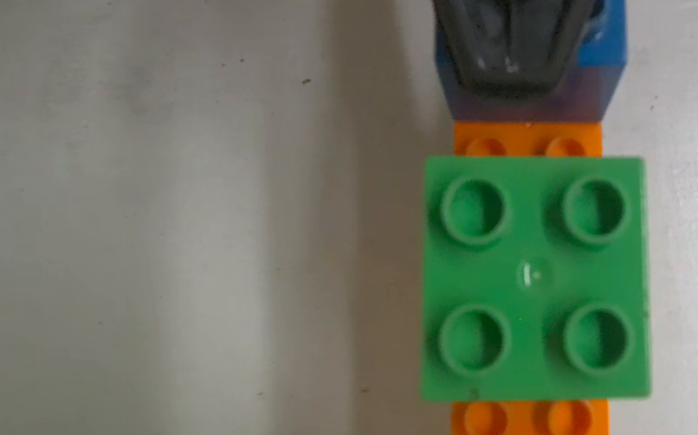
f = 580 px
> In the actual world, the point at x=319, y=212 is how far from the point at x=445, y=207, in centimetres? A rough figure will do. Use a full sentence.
The distance of the point at x=319, y=212 from the point at x=445, y=207 is about 10 cm.
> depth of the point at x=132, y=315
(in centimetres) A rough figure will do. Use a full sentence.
The picture puts the point at x=132, y=315 at a depth of 20 cm.
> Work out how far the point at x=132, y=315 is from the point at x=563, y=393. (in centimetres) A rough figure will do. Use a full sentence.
Measured in 3D, the distance from the point at x=132, y=315 to the point at x=563, y=393 is 15 cm.
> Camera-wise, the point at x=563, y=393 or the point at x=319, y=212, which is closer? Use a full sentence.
Comparing how far the point at x=563, y=393 and the point at x=319, y=212 are from the camera, the nearer is the point at x=563, y=393.
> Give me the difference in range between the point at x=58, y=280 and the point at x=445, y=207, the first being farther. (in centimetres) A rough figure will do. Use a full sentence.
The front-to-back separation from the point at x=445, y=207 back to the point at x=58, y=280 is 12 cm.
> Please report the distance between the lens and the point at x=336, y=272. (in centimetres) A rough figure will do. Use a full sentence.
The z-distance from the camera to the point at x=336, y=272 is 18 cm.
